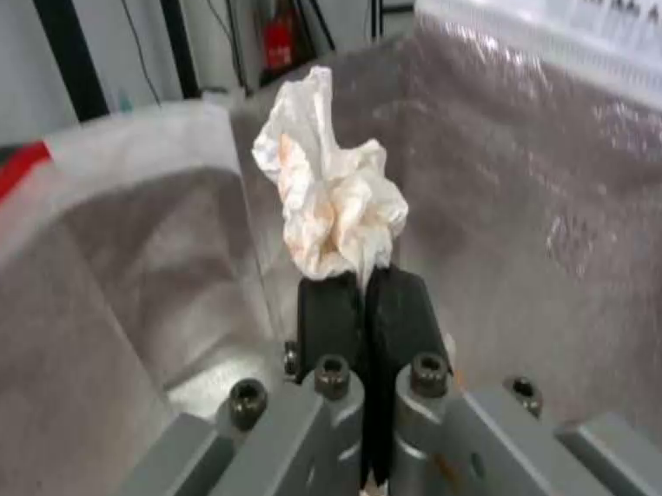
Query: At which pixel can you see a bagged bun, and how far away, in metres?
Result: not in view
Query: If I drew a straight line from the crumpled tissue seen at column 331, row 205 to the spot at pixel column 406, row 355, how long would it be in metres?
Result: 0.042
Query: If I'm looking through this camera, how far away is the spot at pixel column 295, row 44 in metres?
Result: 2.758
